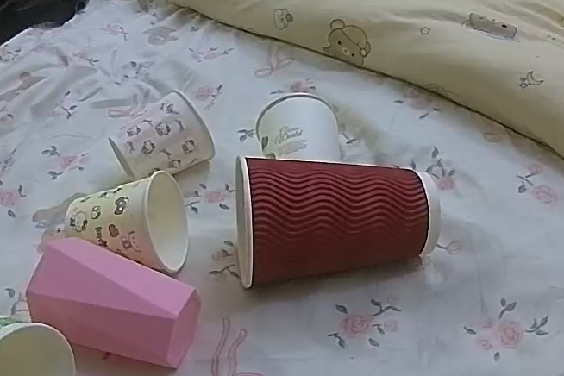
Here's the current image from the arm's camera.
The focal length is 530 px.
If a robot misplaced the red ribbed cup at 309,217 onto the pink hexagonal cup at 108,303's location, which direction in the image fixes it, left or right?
right
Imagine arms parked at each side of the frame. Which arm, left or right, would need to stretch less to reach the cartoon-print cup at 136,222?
left
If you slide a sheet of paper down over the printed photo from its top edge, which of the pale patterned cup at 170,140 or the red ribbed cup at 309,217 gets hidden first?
the pale patterned cup
